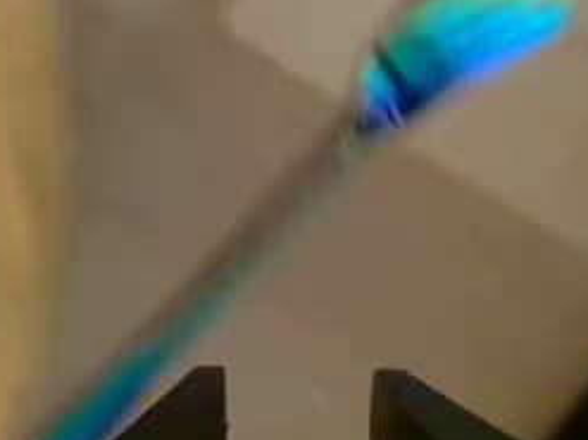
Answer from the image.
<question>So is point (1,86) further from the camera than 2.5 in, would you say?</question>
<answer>Yes.</answer>
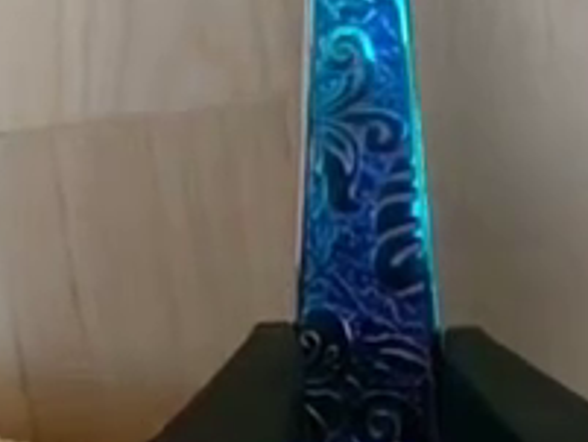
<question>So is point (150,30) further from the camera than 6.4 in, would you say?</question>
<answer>No.</answer>
